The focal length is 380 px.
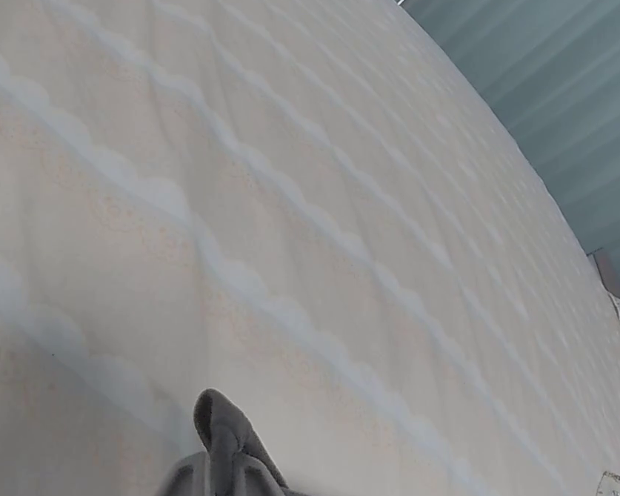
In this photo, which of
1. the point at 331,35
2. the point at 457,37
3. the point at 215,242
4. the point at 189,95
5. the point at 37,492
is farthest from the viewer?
the point at 457,37

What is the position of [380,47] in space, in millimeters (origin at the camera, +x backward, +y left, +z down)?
(-551, -114, -295)

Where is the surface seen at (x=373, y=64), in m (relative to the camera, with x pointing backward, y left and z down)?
(-0.482, -0.089, -0.234)

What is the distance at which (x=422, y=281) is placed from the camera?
0.295 m

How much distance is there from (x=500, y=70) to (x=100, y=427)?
1513 millimetres

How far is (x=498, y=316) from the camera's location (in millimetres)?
380

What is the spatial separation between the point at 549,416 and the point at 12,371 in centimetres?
49.4

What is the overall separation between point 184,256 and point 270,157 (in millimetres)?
100

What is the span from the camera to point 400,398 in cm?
22.0

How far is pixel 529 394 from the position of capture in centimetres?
36.8

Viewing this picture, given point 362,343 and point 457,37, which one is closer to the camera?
point 362,343

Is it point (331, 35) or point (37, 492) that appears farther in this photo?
point (331, 35)

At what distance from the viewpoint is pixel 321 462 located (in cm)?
16.3

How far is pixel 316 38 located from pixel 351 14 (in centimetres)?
21.2

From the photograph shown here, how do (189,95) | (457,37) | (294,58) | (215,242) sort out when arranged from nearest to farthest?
(215,242) < (189,95) < (294,58) < (457,37)

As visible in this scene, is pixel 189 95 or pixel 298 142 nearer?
pixel 189 95

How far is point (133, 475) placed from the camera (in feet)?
0.355

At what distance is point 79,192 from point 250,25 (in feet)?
0.813

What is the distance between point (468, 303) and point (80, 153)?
0.319 metres

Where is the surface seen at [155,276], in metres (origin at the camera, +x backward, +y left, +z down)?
(-0.148, 0.062, 0.011)

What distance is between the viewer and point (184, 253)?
16.3cm

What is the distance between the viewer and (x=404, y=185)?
0.351m

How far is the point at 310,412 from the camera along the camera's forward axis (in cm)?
17.1
